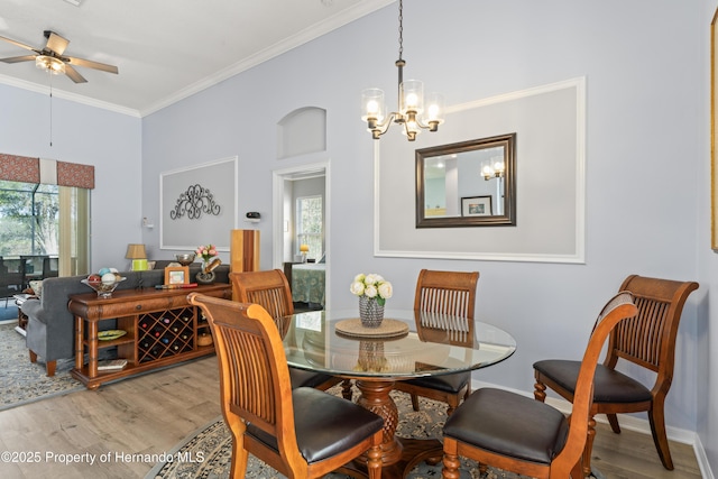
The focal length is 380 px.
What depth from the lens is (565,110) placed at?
264 cm

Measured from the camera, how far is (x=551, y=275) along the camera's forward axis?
270 cm

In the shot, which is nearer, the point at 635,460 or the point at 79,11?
the point at 635,460

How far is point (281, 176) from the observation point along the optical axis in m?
4.64

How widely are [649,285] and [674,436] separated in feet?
3.29

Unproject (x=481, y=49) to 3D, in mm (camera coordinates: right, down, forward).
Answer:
(987, -1523, 3018)

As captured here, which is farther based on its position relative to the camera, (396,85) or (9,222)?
(9,222)

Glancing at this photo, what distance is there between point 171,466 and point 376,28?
3.83m

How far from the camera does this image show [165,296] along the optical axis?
3514mm

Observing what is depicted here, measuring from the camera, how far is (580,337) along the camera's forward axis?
2.58 m

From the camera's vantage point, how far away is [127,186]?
663cm

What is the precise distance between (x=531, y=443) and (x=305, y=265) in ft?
16.2

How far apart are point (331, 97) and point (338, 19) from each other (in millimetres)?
776

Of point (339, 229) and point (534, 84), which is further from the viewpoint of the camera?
point (339, 229)

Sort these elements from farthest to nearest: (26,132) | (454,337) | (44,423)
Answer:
(26,132) → (44,423) → (454,337)

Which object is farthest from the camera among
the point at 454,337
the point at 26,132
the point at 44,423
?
the point at 26,132

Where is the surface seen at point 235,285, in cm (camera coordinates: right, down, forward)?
(-80, 30, 241)

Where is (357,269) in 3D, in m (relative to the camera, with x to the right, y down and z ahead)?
(-0.02, 0.31, 3.79)

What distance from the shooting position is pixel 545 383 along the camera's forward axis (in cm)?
210

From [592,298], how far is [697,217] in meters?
0.75

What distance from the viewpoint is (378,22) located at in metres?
3.63

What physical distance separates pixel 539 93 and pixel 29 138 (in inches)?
269

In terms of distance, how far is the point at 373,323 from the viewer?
205 centimetres
